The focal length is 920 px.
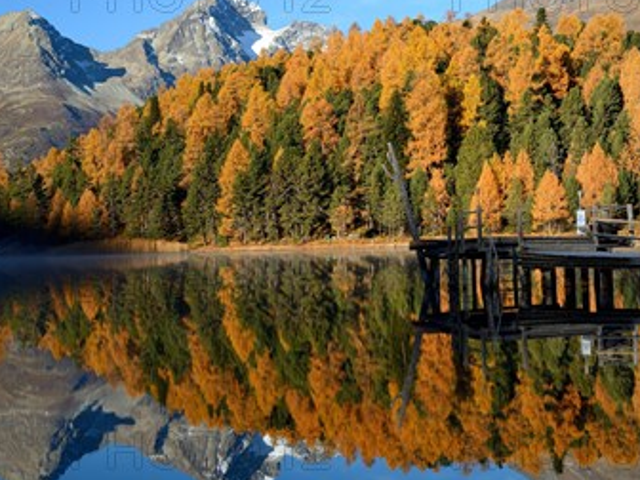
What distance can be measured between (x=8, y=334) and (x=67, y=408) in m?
13.6

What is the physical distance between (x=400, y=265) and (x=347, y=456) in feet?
155

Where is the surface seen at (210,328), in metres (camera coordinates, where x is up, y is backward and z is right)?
(-3.13, -32.49, -3.89)

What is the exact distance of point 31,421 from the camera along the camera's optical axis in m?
20.0

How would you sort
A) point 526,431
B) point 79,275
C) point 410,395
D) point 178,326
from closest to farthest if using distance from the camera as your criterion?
1. point 526,431
2. point 410,395
3. point 178,326
4. point 79,275

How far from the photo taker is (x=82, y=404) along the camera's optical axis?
21647 mm

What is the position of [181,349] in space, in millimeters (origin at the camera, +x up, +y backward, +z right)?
(-3381, -28316, -4272)

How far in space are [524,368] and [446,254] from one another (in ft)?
40.6

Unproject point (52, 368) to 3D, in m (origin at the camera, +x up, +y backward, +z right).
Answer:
(-3.73, -26.37, -7.76)

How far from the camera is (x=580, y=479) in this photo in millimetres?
14316

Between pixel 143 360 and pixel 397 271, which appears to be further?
pixel 397 271

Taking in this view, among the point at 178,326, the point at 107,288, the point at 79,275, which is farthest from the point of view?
the point at 79,275

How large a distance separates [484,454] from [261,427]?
15.5 feet

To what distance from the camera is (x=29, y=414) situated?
2077 centimetres

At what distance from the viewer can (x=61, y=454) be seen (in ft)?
57.3

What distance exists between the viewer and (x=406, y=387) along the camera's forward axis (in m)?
20.9

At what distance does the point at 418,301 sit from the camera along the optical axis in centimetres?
3890

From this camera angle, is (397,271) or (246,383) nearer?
(246,383)

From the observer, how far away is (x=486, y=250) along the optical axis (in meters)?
32.1

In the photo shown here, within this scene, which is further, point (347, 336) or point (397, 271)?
point (397, 271)

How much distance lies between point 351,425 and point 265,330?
1319 cm

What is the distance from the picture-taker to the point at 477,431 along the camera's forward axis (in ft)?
56.3

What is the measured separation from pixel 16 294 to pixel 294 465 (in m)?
40.5
